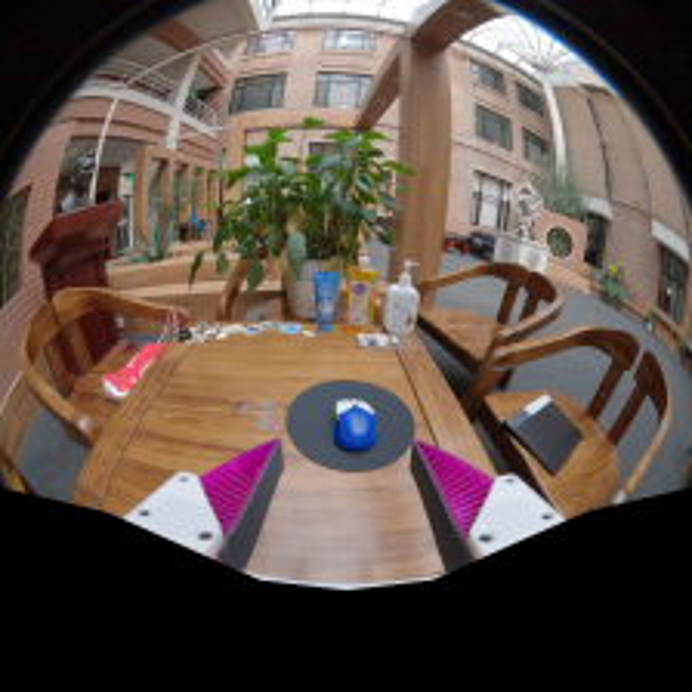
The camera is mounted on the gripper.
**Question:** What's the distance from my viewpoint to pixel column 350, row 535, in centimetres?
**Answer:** 26.0 centimeters

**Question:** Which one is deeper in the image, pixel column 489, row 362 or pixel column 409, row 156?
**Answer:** pixel column 409, row 156

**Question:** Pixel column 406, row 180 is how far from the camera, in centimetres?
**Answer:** 143.7 centimeters

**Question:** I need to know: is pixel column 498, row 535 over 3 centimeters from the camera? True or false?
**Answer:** true

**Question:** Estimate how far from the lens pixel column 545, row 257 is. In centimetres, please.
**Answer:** 424.0 centimeters

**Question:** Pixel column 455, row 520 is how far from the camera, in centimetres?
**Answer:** 7.5 centimeters

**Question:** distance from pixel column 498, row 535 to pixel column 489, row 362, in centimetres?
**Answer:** 80.0 centimeters

